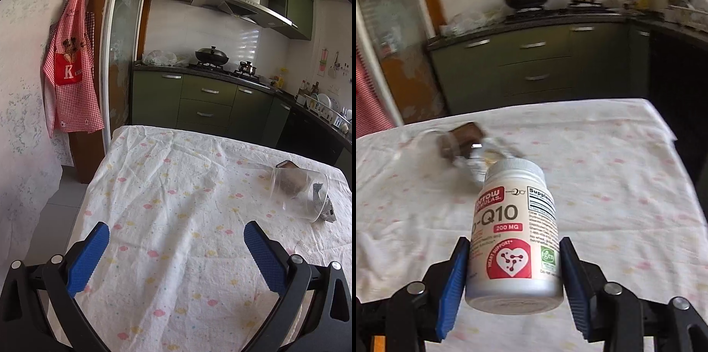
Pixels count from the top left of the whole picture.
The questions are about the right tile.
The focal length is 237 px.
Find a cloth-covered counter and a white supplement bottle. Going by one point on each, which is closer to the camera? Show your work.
Cloth-covered counter: pixel (612, 180), depth ≈ 25.7 cm
White supplement bottle: pixel (515, 231), depth ≈ 9.9 cm
Comparison: 9.9 < 25.7
Answer: white supplement bottle
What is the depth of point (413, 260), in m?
0.231
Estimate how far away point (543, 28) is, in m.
1.178
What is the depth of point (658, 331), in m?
0.058
